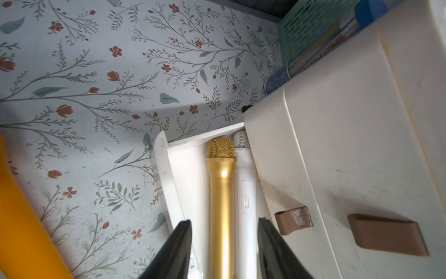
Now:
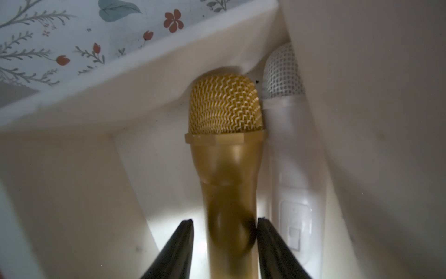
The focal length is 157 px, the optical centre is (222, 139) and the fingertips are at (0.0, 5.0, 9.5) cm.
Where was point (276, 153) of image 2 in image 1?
[239, 168]
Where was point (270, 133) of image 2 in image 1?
[237, 160]
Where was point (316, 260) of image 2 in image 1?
[254, 211]
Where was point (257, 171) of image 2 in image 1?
[234, 174]
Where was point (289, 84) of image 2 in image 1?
[244, 144]
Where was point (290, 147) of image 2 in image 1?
[245, 165]
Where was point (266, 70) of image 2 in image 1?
[235, 137]
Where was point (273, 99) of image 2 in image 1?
[239, 148]
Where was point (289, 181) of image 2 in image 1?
[244, 178]
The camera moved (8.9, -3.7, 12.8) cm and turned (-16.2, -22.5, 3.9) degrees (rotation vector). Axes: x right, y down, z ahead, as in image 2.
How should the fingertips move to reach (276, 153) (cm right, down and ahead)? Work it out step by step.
Same point in image 1: (239, 168)
Lens distortion: small, but non-square pixels can throw off triangulation
Depth ≈ 9.0 cm
Right of the camera = (x − centre x) × depth ÷ focal length = (276 − 222) × 9.0 ÷ 157 = 3.1 cm
Down from the camera = (y − centre y) × depth ÷ focal length = (153 − 139) × 9.0 ÷ 157 = 0.8 cm
Offset = (right, down, depth) − fingertips = (3.1, 0.8, 9.0) − (0.0, 5.0, 9.5) = (3.1, -4.2, -0.5) cm
Would the fingertips close on that exact spot? no
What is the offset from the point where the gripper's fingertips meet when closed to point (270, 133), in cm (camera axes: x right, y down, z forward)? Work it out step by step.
Same point in image 1: (237, 160)
Lens distortion: small
Corrected for the turn = (237, 160) rotated by (16.2, 22.5, -3.9) degrees = (306, 111)
Parallax in x = 306 − 270 = 36 px
Pixels from centre = 306 − 222 = 84 px
Depth = (focal length × move right − pixels from centre × move ahead) ÷ parallax = (157 × 8.9 − 84 × 12.8) ÷ 36 = (1397.3 − 1075.2) ÷ 36 = 322.1 ÷ 36 = 8.9 cm
Right of the camera = (x − centre x) × depth ÷ focal length = (270 − 222) × 8.9 ÷ 157 = 2.7 cm
Down from the camera = (y − centre y) × depth ÷ focal length = (133 − 139) × 8.9 ÷ 157 = -0.3 cm
Offset = (right, down, depth) − fingertips = (2.7, -0.3, 8.9) − (0.0, 5.0, 9.5) = (2.7, -5.3, -0.6) cm
Would the fingertips close on that exact spot? no
